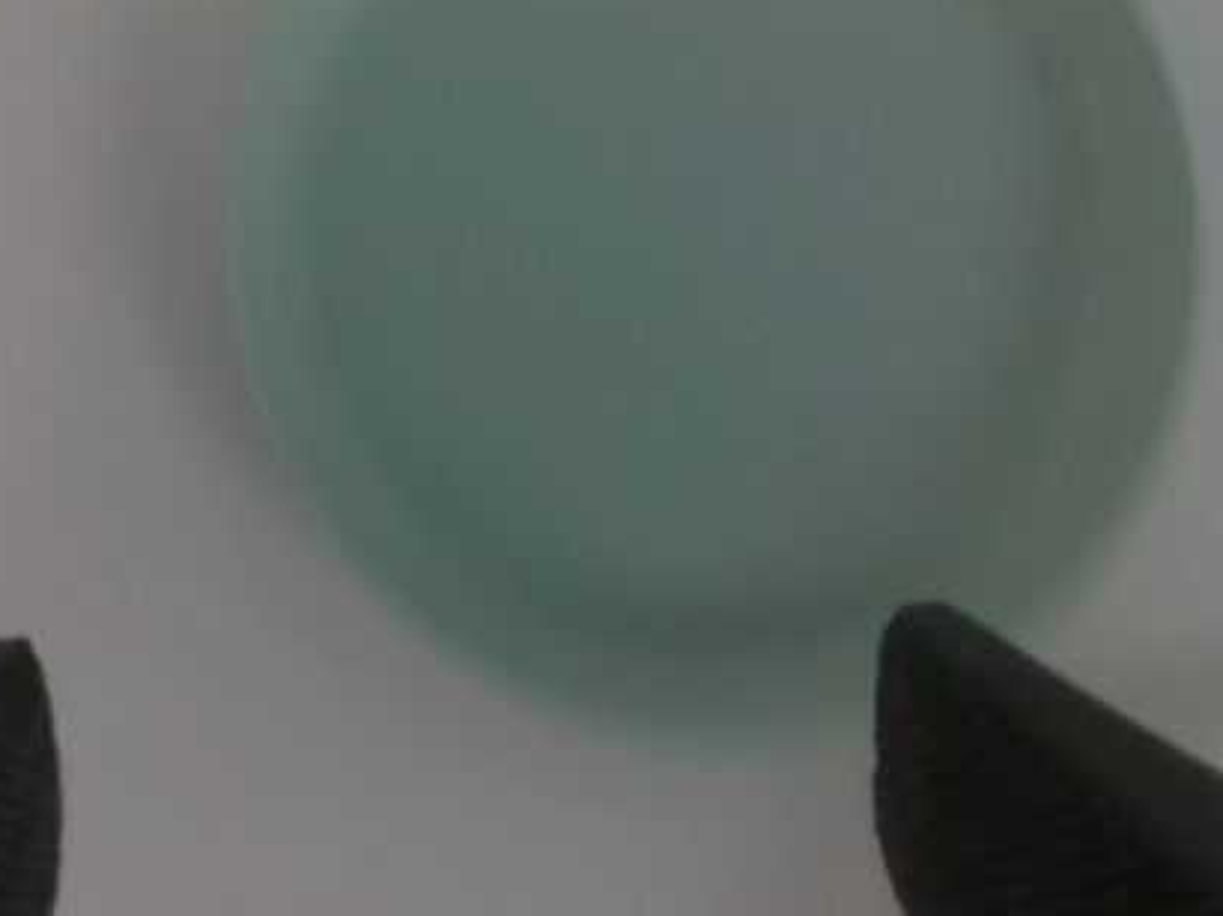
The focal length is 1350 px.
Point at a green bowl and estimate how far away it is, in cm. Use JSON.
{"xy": [717, 228], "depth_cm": 28.1}
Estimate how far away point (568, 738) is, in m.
0.27
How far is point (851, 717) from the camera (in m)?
0.27
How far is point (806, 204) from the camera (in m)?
0.28
